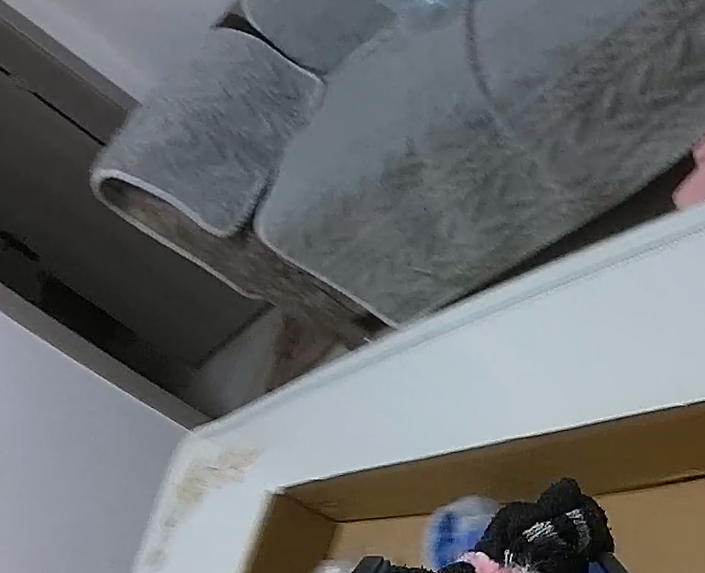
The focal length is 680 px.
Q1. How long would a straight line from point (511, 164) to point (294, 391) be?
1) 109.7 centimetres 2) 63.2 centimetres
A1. 2)

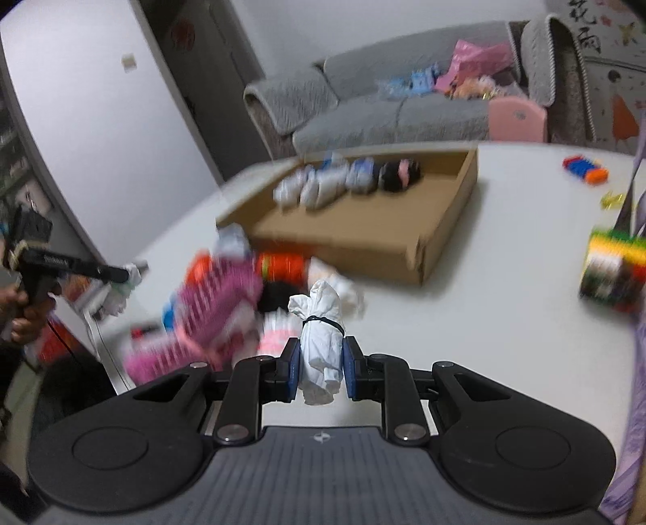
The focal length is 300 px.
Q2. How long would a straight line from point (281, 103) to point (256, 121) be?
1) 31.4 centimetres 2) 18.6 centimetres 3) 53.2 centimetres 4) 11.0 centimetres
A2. 2)

